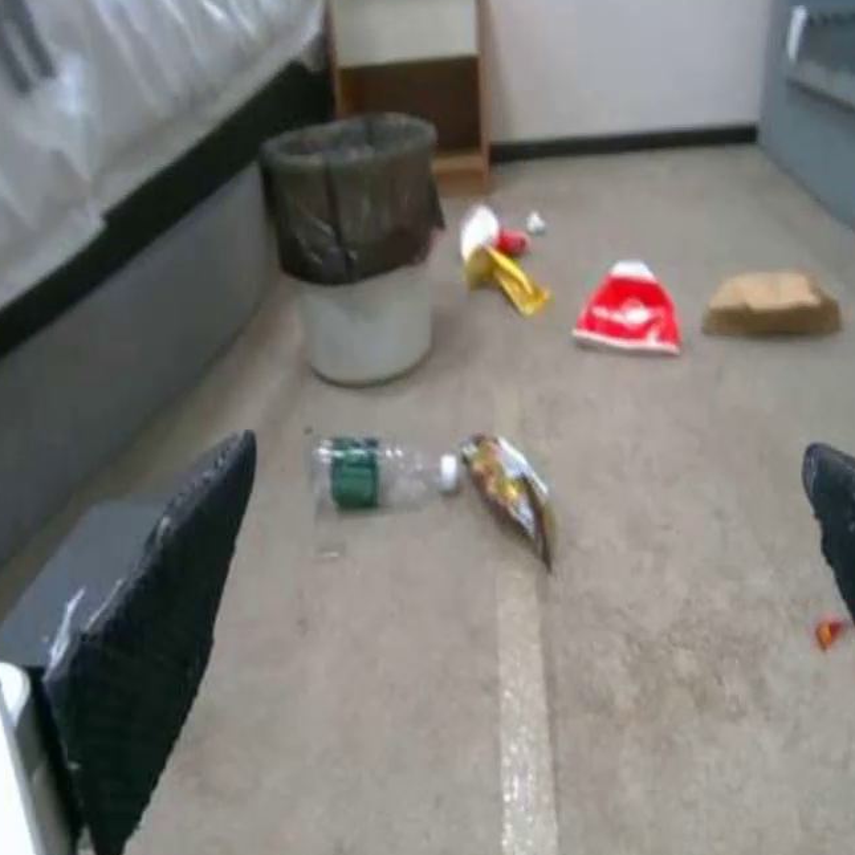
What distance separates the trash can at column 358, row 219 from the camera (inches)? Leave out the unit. 33.9
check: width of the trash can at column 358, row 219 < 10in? yes
